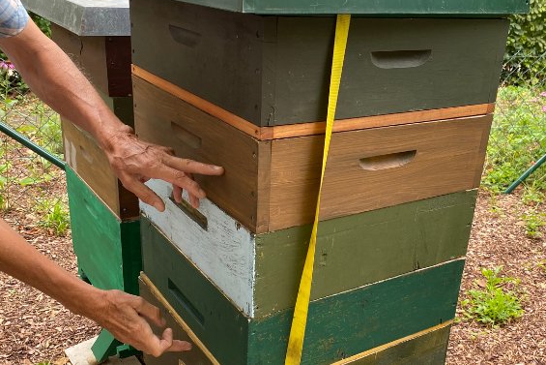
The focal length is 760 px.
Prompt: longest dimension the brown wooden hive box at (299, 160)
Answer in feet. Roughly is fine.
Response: 2 feet

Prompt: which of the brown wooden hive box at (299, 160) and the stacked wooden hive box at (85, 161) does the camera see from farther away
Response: the stacked wooden hive box

